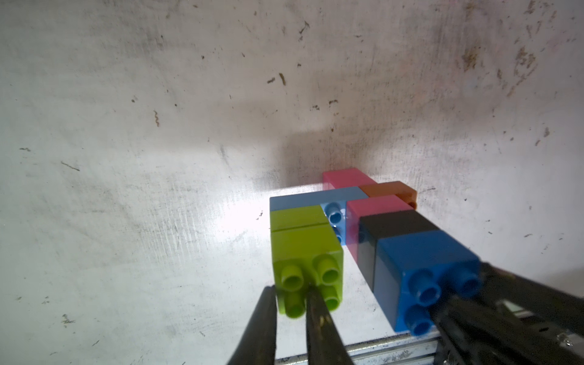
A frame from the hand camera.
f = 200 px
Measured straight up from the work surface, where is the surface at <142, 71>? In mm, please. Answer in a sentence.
Its height is 0 millimetres.
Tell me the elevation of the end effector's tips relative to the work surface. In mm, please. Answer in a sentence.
The tips are 95 millimetres up.
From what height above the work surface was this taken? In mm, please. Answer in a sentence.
It's 168 millimetres up.
